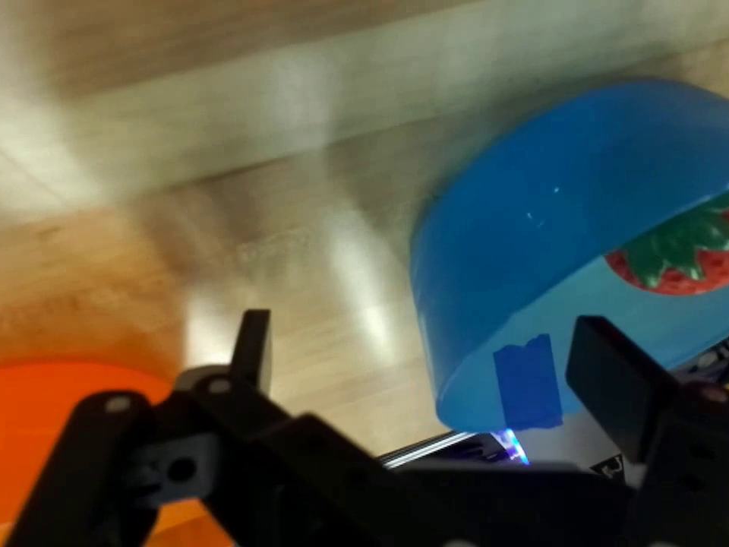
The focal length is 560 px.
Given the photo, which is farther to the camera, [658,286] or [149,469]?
[658,286]

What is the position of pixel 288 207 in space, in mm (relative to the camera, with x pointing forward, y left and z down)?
(142, 20, -17)

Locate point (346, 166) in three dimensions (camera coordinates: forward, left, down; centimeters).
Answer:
(13.8, 0.5, -2.6)

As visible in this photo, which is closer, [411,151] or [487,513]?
[487,513]

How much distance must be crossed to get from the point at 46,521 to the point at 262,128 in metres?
0.08

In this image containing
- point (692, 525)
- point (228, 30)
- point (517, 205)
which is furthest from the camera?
point (517, 205)

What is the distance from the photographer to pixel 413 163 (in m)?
0.15

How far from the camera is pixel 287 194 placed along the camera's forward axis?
13.9 centimetres

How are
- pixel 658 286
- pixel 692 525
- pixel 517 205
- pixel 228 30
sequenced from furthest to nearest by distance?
pixel 658 286, pixel 517 205, pixel 228 30, pixel 692 525

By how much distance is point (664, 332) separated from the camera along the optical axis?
204mm

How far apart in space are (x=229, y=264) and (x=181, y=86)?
56mm

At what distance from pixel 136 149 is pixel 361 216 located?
6.4 centimetres

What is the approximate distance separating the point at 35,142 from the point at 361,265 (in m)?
0.10

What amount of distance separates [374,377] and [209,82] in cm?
16.9

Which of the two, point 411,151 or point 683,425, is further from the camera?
point 411,151

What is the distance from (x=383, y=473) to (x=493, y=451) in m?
0.77

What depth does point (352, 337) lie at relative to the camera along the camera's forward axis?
0.690ft

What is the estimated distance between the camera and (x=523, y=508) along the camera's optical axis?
8.8 cm

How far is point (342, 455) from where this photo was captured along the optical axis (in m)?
0.09

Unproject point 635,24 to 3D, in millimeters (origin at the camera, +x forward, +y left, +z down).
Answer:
(139, -64, -60)

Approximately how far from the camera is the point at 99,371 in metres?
0.16

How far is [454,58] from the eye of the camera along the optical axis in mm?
126

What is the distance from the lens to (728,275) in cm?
15.1
